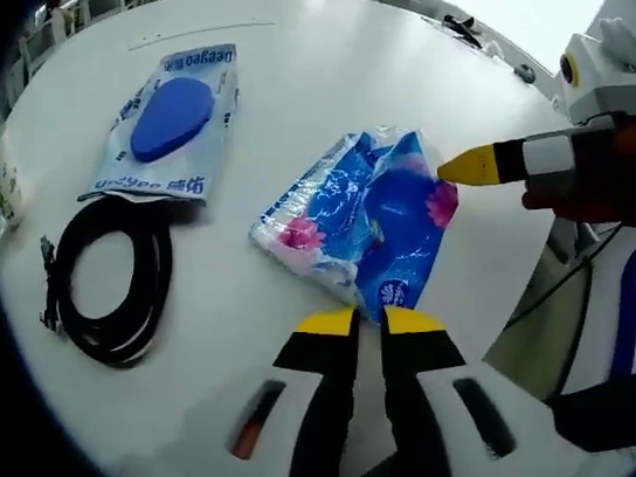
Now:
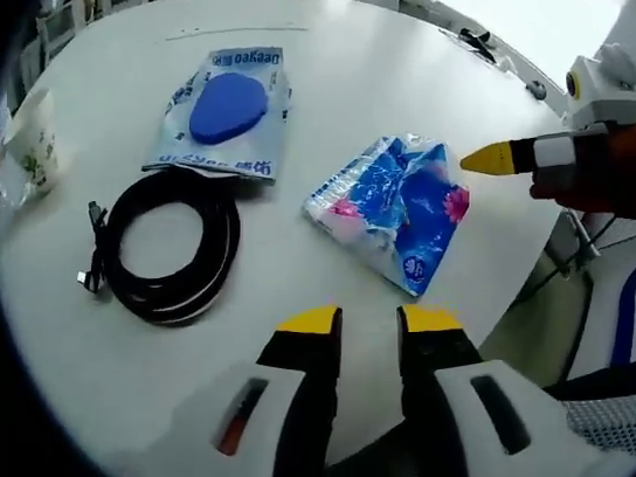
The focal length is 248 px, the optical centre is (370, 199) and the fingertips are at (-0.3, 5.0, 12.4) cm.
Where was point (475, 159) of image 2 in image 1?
[454, 167]
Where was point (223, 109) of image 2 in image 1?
[167, 119]
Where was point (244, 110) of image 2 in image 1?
[188, 118]
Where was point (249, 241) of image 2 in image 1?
[187, 273]
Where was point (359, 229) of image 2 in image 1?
[314, 262]
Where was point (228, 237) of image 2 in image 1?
[157, 272]
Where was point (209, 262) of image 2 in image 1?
[142, 301]
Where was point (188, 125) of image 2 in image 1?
[130, 142]
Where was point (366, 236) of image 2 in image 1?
[322, 271]
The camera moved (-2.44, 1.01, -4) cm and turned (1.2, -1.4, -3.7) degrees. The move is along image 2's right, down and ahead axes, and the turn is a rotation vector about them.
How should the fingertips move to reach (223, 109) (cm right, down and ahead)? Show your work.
In image 1: (167, 119)
Lens distortion: too large to triangulate
Depth by eye ≈ 18.7 cm
Right of the camera ≈ -13.5 cm
Down from the camera ≈ -8.3 cm
From the fingertips = (right, down, depth) - fingertips = (-13.5, -8.3, 18.7) - (-0.3, 5.0, 12.4) = (-13.2, -13.3, 6.3) cm
If I closed now, would that point be between the fingertips? no
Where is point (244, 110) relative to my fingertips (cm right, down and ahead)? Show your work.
In image 1: (188, 118)
Lens distortion: too large to triangulate
Depth by eye ≈ 19.6 cm
Right of the camera ≈ -11.6 cm
Down from the camera ≈ -8.2 cm
From the fingertips = (right, down, depth) - fingertips = (-11.6, -8.2, 19.6) - (-0.3, 5.0, 12.4) = (-11.3, -13.2, 7.2) cm
If I closed now, would that point be between the fingertips? no
